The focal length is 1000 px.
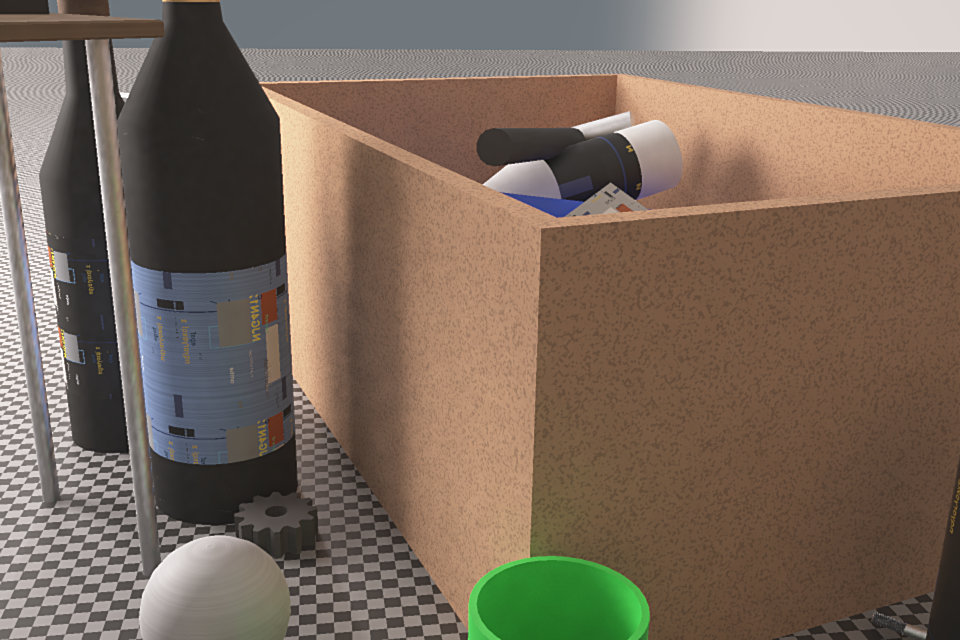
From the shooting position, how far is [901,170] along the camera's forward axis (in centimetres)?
70.2

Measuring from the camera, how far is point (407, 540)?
1.885ft

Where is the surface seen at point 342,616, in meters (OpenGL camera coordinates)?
(-0.070, -0.151, -0.507)

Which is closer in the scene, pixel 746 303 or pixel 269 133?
pixel 746 303

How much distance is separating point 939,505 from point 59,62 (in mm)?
3974

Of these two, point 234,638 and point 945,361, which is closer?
point 234,638

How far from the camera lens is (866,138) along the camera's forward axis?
28.66 inches

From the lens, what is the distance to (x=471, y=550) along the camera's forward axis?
1.573 feet

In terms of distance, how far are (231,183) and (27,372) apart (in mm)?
177

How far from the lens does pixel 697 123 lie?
91.2 cm

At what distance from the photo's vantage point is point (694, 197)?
930 mm

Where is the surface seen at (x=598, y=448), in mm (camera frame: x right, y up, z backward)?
(49, -53, -414)

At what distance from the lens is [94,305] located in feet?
2.11

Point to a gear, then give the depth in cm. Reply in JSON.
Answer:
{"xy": [278, 523], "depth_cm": 56.0}

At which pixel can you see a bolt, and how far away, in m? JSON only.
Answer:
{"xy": [899, 626], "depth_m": 0.496}

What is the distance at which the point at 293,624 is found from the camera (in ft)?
1.64

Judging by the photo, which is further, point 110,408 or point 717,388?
point 110,408

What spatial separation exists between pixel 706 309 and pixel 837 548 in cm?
16.4

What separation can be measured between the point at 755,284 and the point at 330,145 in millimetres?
311
